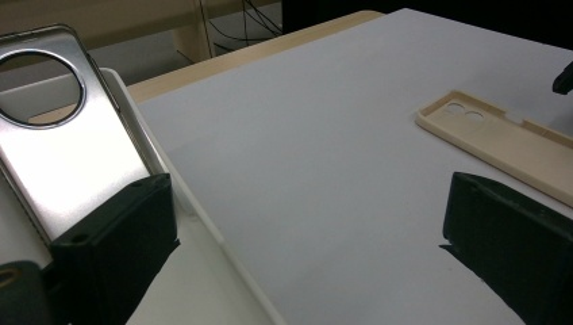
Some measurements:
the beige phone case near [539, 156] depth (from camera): 27.6 cm
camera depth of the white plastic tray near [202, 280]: 19.7 cm
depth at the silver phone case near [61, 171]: 20.3 cm
